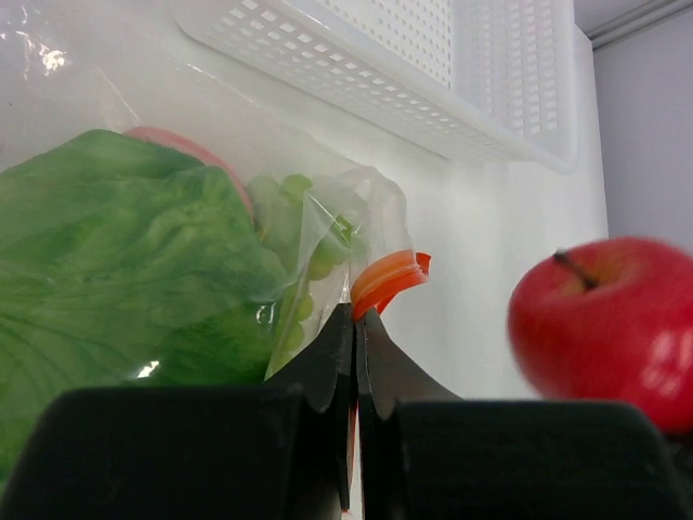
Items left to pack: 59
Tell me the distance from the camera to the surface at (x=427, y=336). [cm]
36.3
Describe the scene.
A dark gripper holds an orange-red strip at the edge of a clear plastic bag on a white surface. The bag contains green leafy and grape-like items and something pink. A red apple is on the right, and a white perforated basket is at the top.
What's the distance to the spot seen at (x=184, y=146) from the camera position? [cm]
24.5
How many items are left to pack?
59 items
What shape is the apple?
Roughly round
